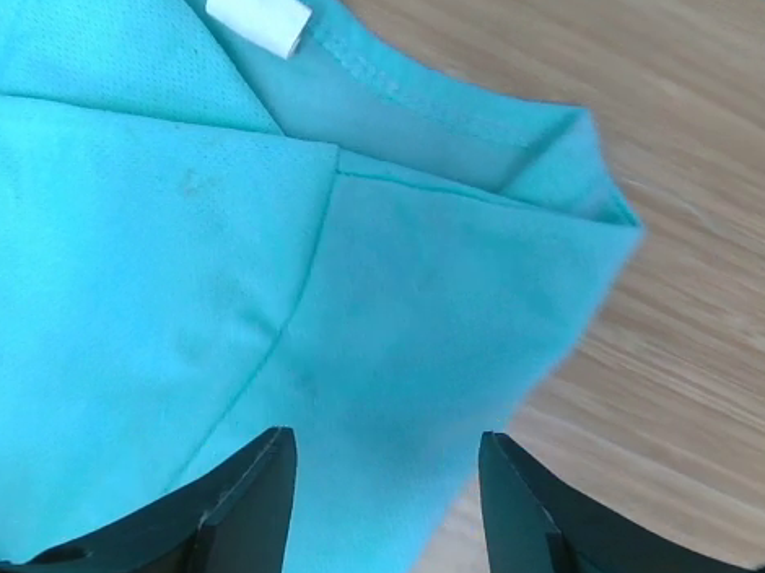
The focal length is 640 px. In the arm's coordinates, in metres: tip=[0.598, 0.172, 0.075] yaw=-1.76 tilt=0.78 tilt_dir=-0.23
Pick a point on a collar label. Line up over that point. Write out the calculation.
Collar label: pixel (259, 12)
Where the gripper would land: (380, 414)
Error right in the picture ≈ -0.032 m
Error up in the picture ≈ 0.109 m
Picture right, in the arm's axes = (cos(yaw), sin(yaw)) = (cos(-1.76), sin(-1.76)) = (-0.188, -0.982)
Picture up, in the arm's axes = (-sin(yaw), cos(yaw)) = (0.982, -0.188)
Move = error right × picture right + error up × picture up = -0.032 × (-0.188, -0.982) + 0.109 × (0.982, -0.188) = (0.113, 0.011) m
New position = tip + move = (0.598, 0.172) + (0.113, 0.011) = (0.711, 0.183) m
Length of the move = √(0.113² + 0.011²) = 0.114 m
Lined up already (within 0.02 m)? 0.114 ≥ 0.02, so no
